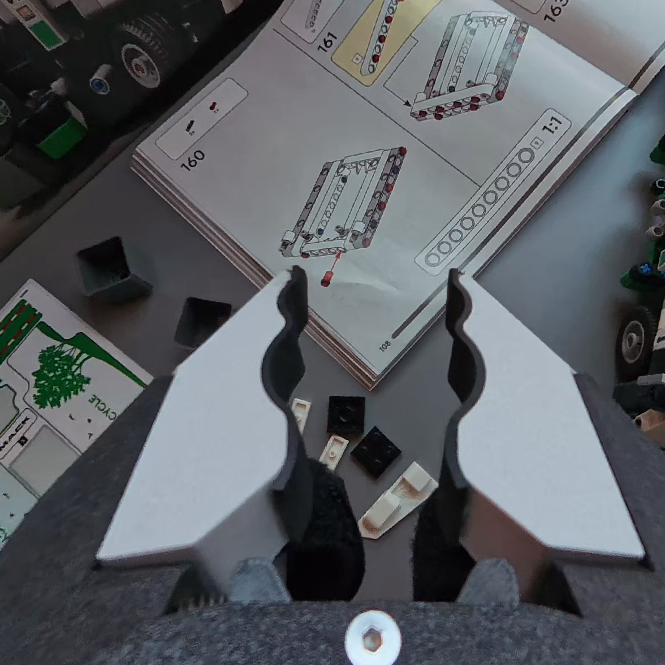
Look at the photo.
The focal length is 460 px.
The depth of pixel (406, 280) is 0.207 m.
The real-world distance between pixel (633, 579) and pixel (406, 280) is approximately 0.161 m.
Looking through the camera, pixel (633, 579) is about 0.056 m away.
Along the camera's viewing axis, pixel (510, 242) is 0.209 m out.
